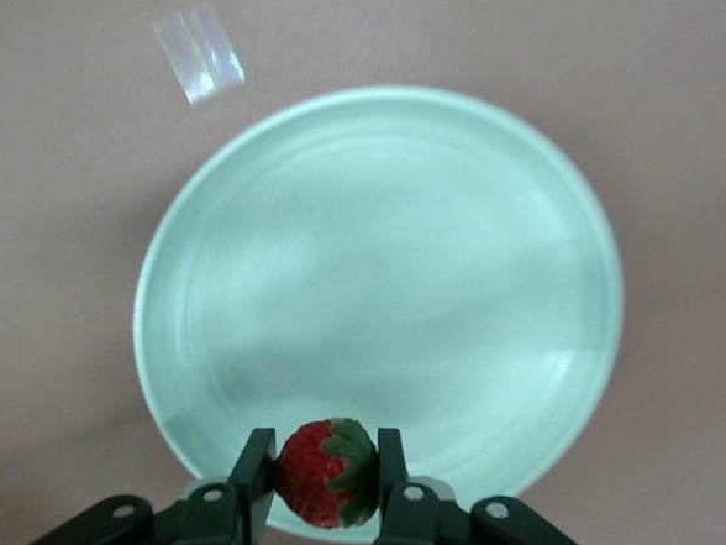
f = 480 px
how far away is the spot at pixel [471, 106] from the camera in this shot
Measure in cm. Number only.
17

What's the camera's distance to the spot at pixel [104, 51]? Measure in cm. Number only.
18

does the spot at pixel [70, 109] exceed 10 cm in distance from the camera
yes

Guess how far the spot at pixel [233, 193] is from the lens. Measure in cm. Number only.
18

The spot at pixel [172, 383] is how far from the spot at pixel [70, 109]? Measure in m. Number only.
0.11

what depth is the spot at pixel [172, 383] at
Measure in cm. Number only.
19

